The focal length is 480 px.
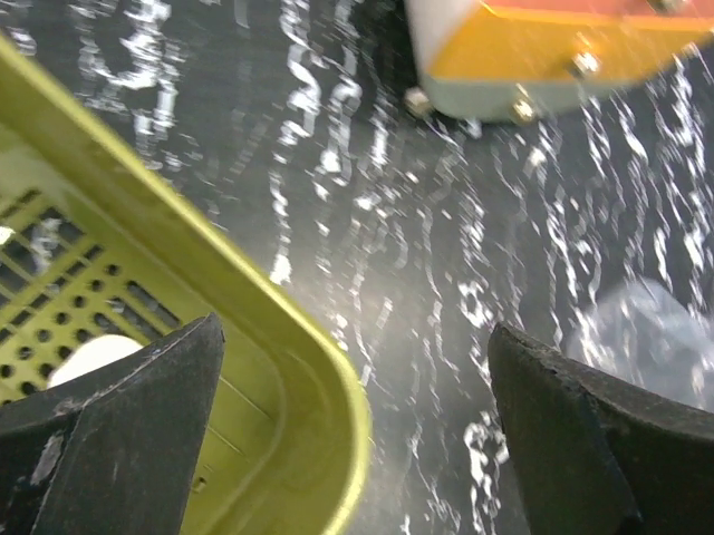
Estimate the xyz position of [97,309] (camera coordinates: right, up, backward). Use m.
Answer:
(-0.186, -0.030, -0.346)

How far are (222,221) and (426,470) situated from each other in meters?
0.278

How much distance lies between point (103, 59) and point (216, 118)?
0.099 m

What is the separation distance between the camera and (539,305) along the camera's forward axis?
479mm

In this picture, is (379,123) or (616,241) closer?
(379,123)

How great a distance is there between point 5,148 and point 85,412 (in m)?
0.350

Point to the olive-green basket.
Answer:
(264,324)

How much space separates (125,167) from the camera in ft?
0.755

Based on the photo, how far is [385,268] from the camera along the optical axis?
43.7cm

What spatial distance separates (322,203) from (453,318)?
0.526 ft

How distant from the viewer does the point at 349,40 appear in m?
0.461

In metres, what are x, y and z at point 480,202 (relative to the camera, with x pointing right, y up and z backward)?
(0.122, 0.064, -0.477)

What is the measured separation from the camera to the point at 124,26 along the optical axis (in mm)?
401

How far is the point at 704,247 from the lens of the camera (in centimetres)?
55.8

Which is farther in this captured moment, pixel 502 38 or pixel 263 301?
pixel 502 38

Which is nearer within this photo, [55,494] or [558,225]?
[55,494]

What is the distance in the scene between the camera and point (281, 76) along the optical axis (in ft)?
1.429

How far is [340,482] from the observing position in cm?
23.9
